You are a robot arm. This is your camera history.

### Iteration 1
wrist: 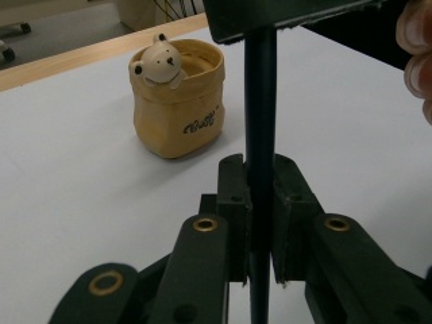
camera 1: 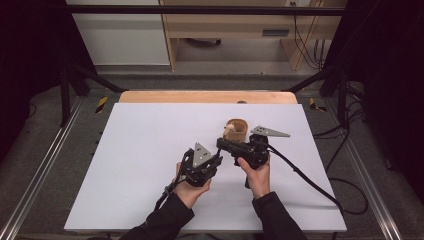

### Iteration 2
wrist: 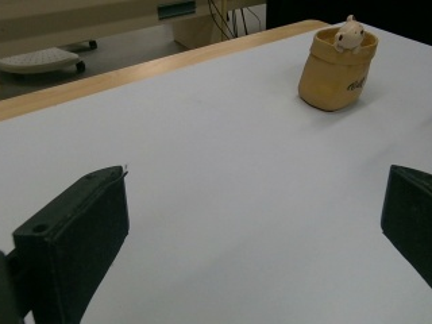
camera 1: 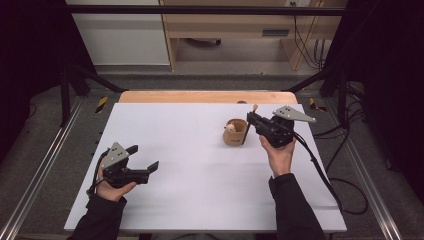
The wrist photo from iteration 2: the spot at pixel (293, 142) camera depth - 313 millimeters
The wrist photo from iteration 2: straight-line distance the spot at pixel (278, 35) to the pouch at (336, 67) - 317 millimeters
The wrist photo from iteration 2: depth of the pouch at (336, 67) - 320 millimeters
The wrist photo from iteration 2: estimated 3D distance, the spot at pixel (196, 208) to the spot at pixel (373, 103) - 275 millimeters
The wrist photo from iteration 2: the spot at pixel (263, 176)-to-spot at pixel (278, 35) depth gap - 321 millimeters
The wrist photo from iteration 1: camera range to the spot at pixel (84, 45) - 1711 millimeters
